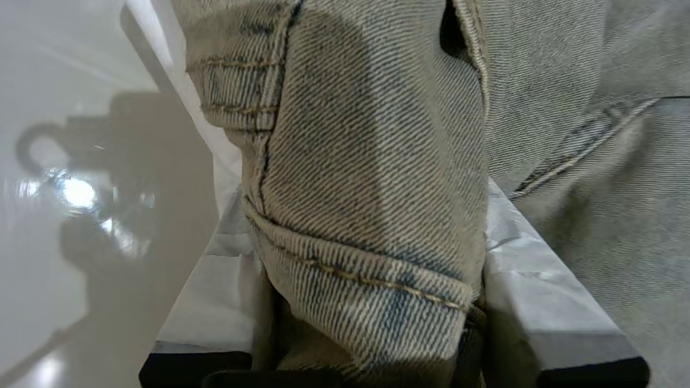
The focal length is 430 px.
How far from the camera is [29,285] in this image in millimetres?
219

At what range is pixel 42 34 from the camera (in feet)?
0.713

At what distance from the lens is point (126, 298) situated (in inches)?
8.92

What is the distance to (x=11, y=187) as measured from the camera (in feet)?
0.711

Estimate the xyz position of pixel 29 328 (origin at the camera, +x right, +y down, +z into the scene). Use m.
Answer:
(-0.170, 0.072, 0.220)

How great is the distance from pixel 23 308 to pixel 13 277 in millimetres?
18

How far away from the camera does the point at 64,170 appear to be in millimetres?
221

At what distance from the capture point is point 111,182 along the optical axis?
0.736 ft

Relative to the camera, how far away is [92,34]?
221 mm

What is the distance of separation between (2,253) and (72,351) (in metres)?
0.064

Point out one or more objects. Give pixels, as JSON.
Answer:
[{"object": "cloth", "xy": [373, 142]}]

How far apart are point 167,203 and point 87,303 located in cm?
6.9

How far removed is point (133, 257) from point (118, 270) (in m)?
0.011

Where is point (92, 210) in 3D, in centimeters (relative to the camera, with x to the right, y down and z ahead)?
(-13.7, 0.9, 22.3)

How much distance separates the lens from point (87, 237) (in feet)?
0.732
